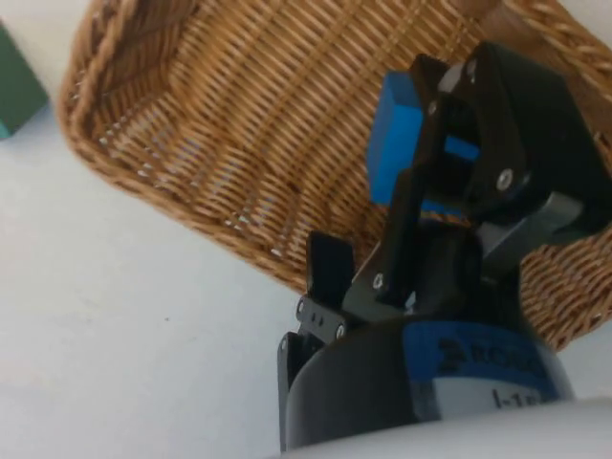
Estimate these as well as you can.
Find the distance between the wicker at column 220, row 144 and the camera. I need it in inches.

12.7 inches

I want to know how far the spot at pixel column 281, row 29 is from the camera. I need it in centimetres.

28.7 centimetres

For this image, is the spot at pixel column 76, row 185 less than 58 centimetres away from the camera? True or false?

true

